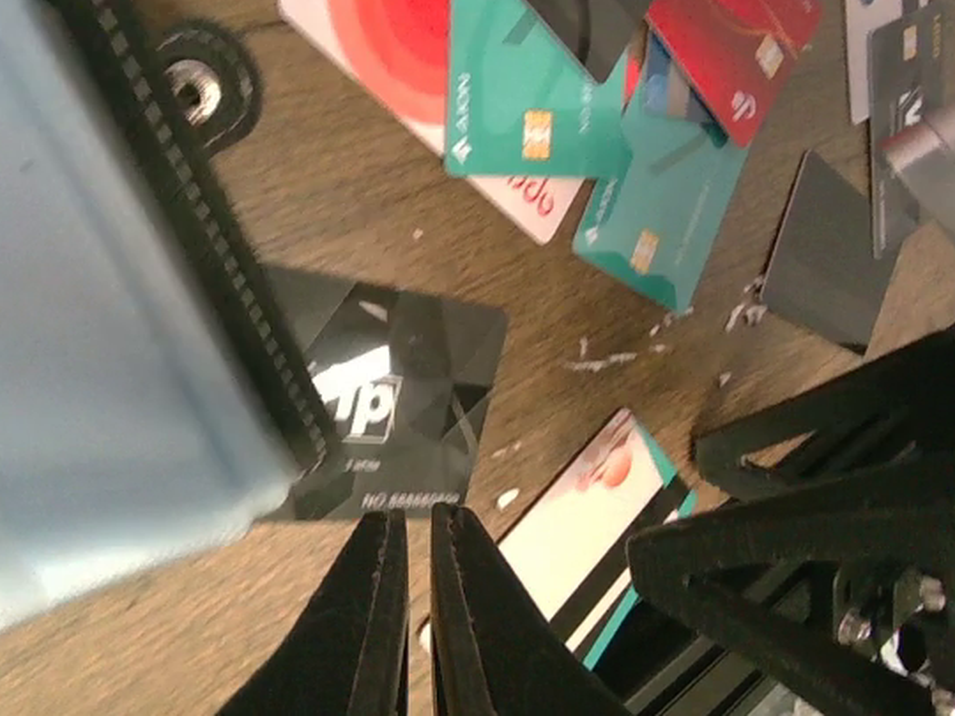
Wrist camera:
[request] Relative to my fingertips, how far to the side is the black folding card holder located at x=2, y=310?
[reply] left by 5.6 centimetres
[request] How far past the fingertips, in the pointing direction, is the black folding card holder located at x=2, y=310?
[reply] about 1.1 centimetres
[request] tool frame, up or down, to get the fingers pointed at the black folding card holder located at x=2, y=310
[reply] up
